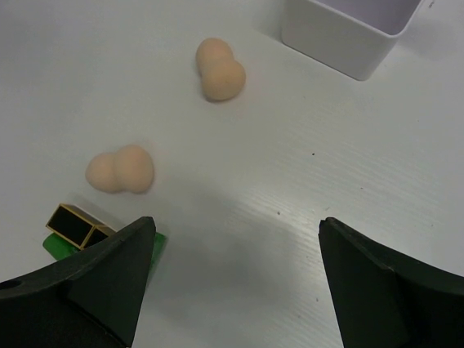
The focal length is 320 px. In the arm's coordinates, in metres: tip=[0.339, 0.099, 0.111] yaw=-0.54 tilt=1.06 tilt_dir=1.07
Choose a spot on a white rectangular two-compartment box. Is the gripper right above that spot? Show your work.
White rectangular two-compartment box: at (345, 23)
Spot straight below the gripper: (248, 233)
Error right in the image ≈ 0.076 m
Error up in the image ≈ 0.149 m
Image right, in the arm's axes = (cos(yaw), sin(yaw)) = (cos(-0.54), sin(-0.54)) = (0.858, -0.514)
Image up, in the arm's axes = (-sin(yaw), cos(yaw)) = (0.514, 0.858)
Move = error right × image right + error up × image up = 0.076 × (0.858, -0.514) + 0.149 × (0.514, 0.858) = (0.142, 0.089) m
Target = tip + move = (0.339, 0.099) + (0.142, 0.089) = (0.481, 0.188) m
Length of the move = √(0.142² + 0.089²) = 0.168 m
Lined up (within 0.02 m)? 0.168 ≥ 0.02, so no
